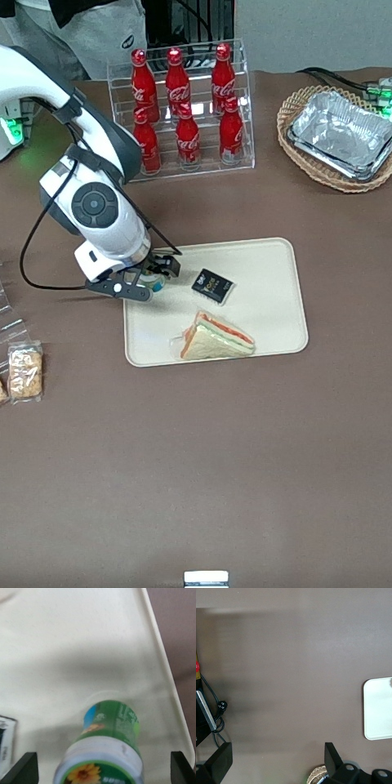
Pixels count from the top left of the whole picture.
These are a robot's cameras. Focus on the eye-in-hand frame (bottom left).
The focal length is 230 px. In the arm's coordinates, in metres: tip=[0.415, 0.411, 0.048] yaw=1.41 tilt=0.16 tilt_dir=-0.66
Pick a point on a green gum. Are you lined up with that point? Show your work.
Green gum: pixel (104, 767)
Going straight down, the gripper lands at: (106, 754)
Offset right in the image ≈ 0.003 m
Offset up in the image ≈ 0.011 m (measured in the arm's xy plane; from this camera angle, the point appears below the landing spot)
Image right, in the arm's axes = (cos(yaw), sin(yaw)) = (cos(1.41), sin(1.41)) = (0.160, 0.987)
Image up, in the arm's axes = (-sin(yaw), cos(yaw)) = (-0.987, 0.160)
Move = offset right · image right + offset up · image up = 0.003 · (0.160, 0.987) + 0.011 · (-0.987, 0.160) = (-0.010, 0.005) m
Goal = tip + move = (0.415, 0.411) + (-0.010, 0.005) = (0.405, 0.416) m
Length of the move = √((-0.010)² + 0.005²) = 0.011 m
Lined up (within 0.02 m)? 0.011 < 0.02, so yes
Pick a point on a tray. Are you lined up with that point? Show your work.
Tray: pixel (106, 623)
Going straight down, the gripper lands at: (106, 754)
Offset right in the image ≈ -0.004 m
Offset up in the image ≈ 0.086 m
Image right, in the arm's axes = (cos(yaw), sin(yaw)) = (cos(1.41), sin(1.41)) = (0.160, 0.987)
Image up, in the arm's axes = (-sin(yaw), cos(yaw)) = (-0.987, 0.160)
Move = offset right · image right + offset up · image up = -0.004 · (0.160, 0.987) + 0.086 · (-0.987, 0.160) = (-0.086, 0.010) m
Goal = tip + move = (0.415, 0.411) + (-0.086, 0.010) = (0.329, 0.421) m
Length of the move = √((-0.086)² + 0.010²) = 0.087 m
Lined up (within 0.02 m)? 0.087 ≥ 0.02, so no
